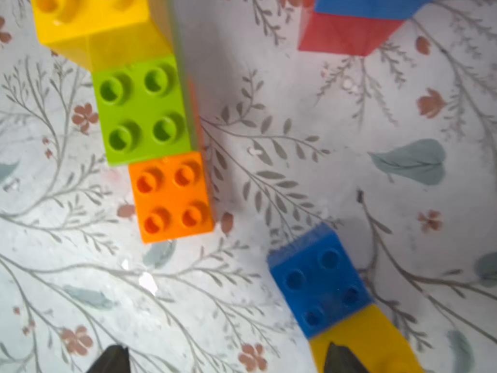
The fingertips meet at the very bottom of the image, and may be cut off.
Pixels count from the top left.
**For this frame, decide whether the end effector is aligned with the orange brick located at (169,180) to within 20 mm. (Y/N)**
N

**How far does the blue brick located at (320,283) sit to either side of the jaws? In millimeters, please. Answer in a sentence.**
Compared with the fingertips, the blue brick located at (320,283) sits off to the side by 35 mm to the right.

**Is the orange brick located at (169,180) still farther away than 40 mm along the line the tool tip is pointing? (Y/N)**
Y

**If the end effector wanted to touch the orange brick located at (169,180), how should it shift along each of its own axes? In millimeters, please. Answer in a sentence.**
The hand-frame displacement from the fingertips to the orange brick located at (169,180) is 26 mm to the left, 28 mm up and 59 mm forward.

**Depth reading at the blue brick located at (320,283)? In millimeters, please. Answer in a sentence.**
The blue brick located at (320,283) is at a depth of 128 mm.

